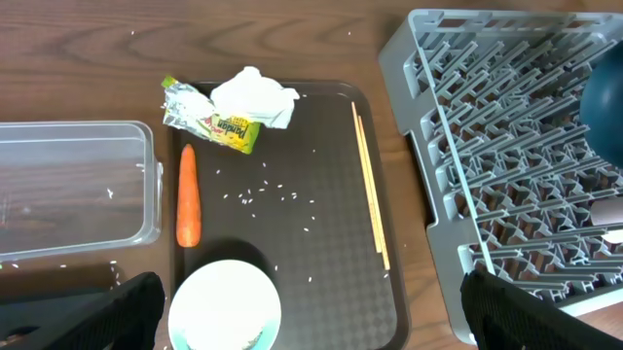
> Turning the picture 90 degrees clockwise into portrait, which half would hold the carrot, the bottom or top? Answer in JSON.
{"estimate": "top"}
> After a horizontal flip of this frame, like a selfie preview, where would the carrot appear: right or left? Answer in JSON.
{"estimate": "right"}
